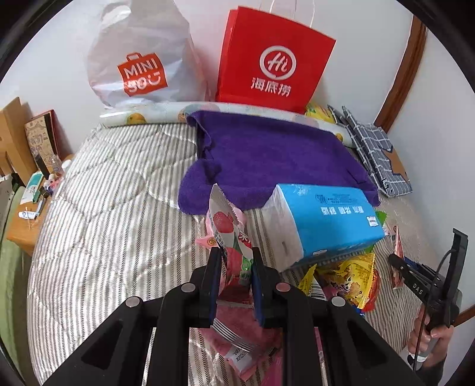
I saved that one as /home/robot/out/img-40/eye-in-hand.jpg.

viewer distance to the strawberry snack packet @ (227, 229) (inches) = 4.1
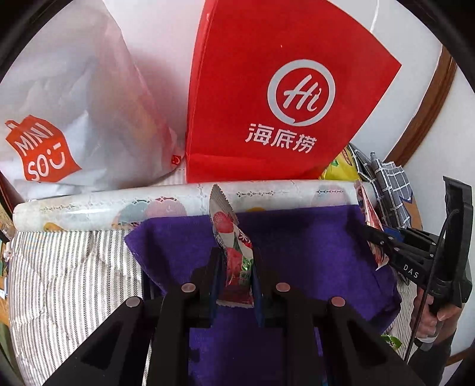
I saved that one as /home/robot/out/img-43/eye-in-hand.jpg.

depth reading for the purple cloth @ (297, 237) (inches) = 9.0
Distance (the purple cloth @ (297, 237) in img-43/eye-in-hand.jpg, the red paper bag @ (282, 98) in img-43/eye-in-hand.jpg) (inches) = 6.7
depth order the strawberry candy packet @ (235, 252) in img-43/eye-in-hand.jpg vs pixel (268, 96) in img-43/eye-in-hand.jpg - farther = pixel (268, 96) in img-43/eye-in-hand.jpg
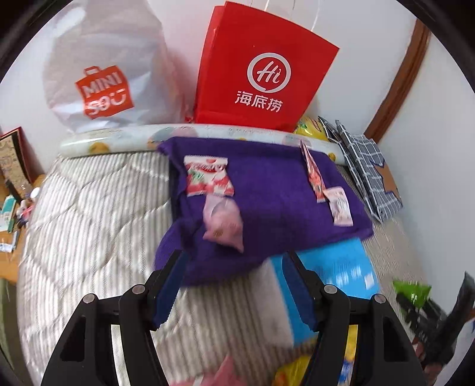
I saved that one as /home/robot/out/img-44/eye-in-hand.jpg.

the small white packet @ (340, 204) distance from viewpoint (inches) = 11.2
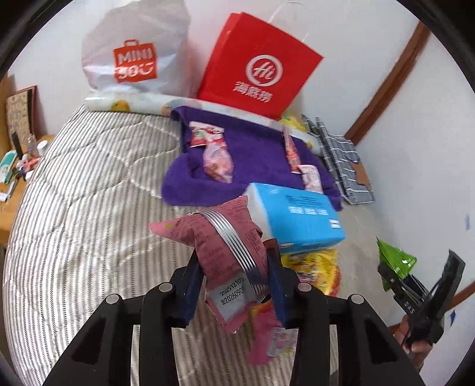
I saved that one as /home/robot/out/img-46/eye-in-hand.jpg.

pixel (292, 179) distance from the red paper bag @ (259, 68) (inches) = 10.6
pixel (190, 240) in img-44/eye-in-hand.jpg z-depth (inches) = 7.6
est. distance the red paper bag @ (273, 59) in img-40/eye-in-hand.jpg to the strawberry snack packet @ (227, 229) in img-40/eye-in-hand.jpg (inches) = 15.2
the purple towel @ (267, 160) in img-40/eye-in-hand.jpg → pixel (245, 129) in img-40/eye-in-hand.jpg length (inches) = 3.6
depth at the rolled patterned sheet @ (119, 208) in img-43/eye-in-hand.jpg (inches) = 6.1
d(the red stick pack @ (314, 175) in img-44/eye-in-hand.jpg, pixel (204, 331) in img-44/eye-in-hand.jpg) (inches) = 12.1
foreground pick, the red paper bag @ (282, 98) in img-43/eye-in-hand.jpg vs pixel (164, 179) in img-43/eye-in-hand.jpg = red paper bag @ (282, 98) in img-43/eye-in-hand.jpg
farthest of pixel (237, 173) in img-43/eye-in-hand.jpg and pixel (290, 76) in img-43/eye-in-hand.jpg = pixel (237, 173) in img-43/eye-in-hand.jpg
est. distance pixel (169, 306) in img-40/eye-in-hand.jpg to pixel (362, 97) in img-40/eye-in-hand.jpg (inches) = 31.5
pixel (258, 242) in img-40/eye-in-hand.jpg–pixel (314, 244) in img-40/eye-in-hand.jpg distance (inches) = 2.8
